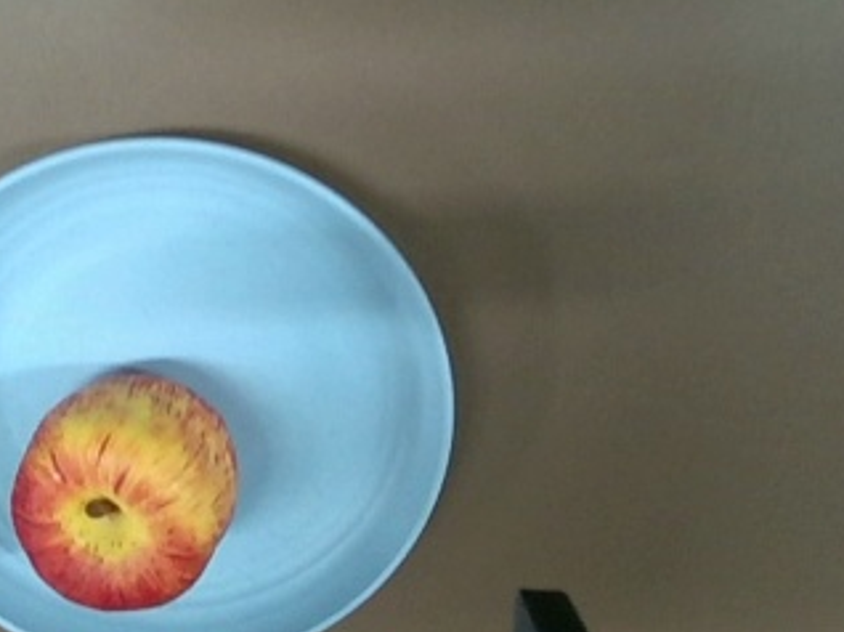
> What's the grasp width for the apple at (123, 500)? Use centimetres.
Roughly 6.6 centimetres.
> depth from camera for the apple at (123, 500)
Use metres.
Maybe 0.316 metres.
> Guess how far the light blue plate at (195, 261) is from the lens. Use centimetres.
About 35.5 centimetres.
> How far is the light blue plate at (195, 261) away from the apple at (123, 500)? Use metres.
approx 0.085 metres
